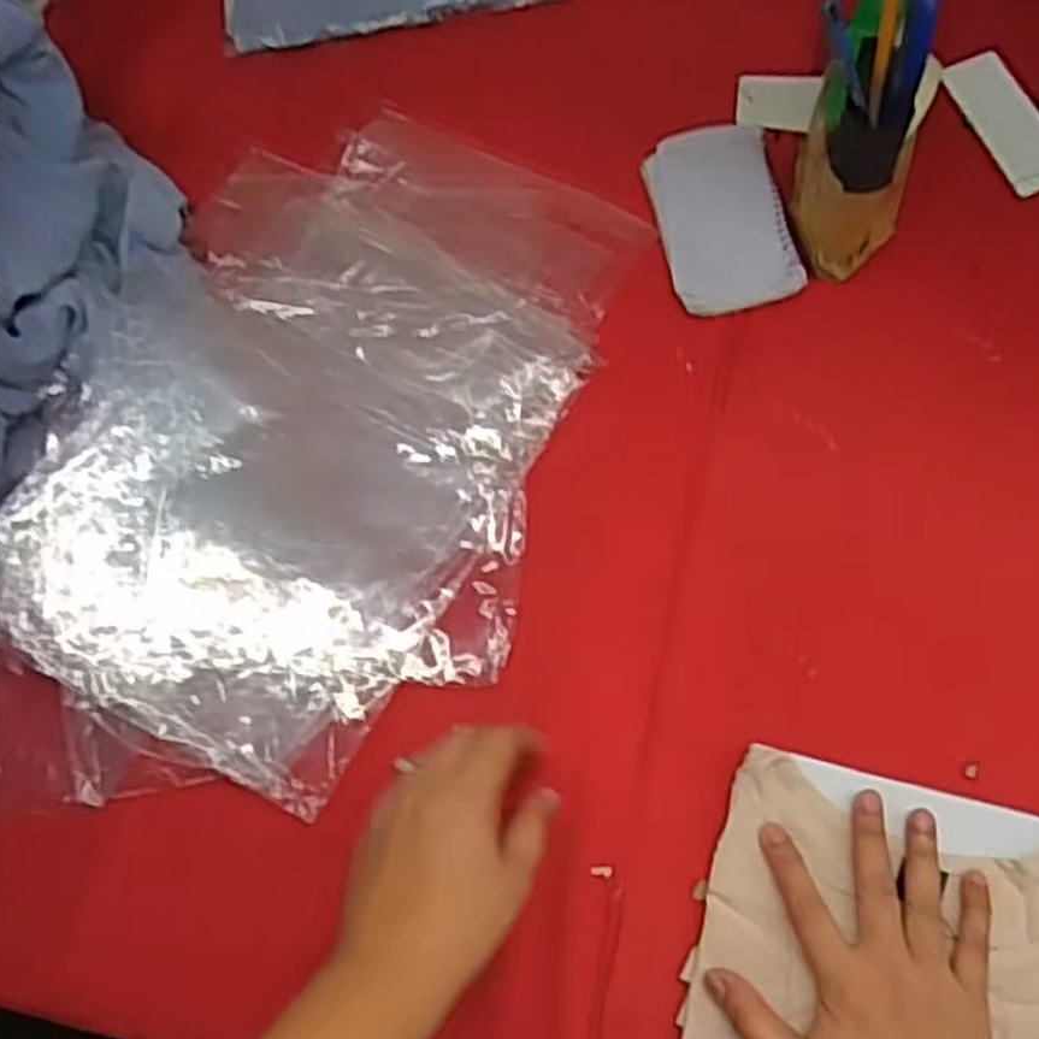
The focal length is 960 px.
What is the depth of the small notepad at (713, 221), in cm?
66.8
